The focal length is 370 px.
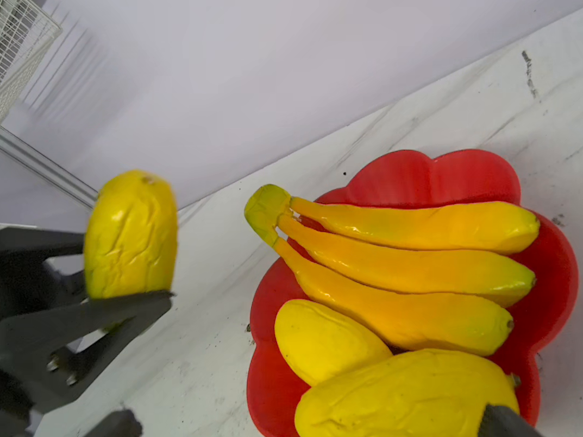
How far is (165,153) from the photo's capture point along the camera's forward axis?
69.6 cm

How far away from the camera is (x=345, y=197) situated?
35.8 cm

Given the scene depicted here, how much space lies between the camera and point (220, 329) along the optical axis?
458 mm

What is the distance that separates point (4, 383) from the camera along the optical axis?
18.4cm

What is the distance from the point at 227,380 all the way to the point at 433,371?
274 mm

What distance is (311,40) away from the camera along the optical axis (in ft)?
1.510

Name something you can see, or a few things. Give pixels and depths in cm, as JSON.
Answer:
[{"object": "green-and-yellow mango", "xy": [130, 235], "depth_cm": 18.9}, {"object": "fruit bowl", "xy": [439, 172], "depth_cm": 29.8}]

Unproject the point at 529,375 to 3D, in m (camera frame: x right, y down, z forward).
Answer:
(0.118, 0.073, 0.178)

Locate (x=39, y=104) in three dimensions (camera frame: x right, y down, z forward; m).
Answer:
(-0.454, -0.193, 0.677)

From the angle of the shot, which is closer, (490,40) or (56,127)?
(490,40)

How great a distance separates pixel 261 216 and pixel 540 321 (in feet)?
0.675

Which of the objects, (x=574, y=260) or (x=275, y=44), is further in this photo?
(x=275, y=44)

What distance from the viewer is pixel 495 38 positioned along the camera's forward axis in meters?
0.407

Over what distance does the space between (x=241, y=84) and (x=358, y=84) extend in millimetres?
170

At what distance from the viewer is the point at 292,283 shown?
0.354 metres

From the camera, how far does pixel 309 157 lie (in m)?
0.537

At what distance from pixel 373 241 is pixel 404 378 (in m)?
0.142

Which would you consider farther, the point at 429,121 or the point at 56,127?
the point at 56,127
